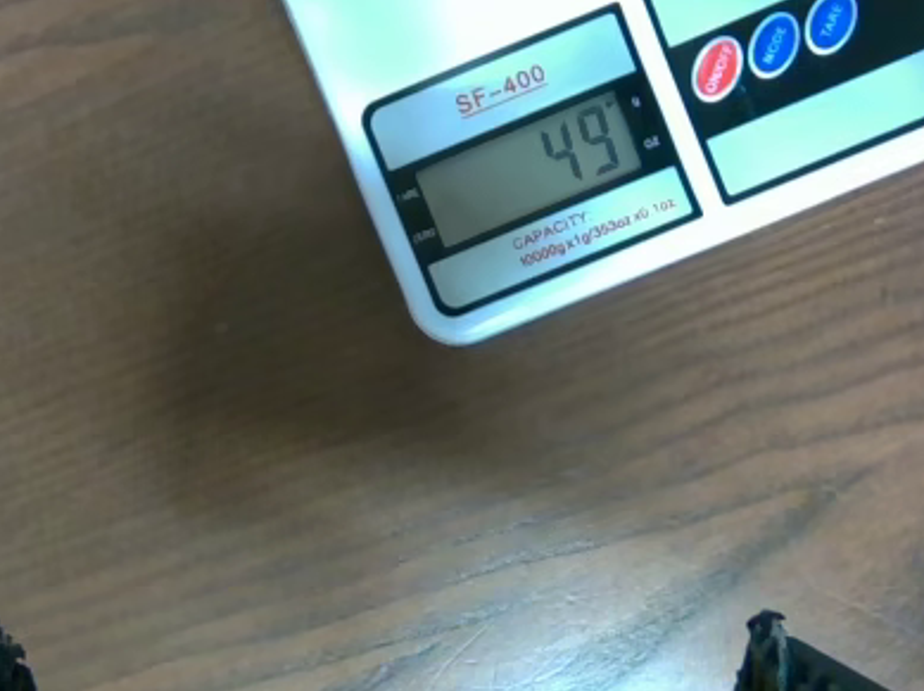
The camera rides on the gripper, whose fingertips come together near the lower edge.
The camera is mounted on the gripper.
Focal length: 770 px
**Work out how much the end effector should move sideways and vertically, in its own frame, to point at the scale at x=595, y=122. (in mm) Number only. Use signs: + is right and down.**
(52, -52)

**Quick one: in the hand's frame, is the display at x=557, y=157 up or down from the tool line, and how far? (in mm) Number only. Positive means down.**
-44

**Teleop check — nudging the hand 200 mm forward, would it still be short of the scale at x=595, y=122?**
no

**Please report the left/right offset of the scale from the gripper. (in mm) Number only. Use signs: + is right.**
52

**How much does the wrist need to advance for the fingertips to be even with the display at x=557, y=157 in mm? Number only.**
121

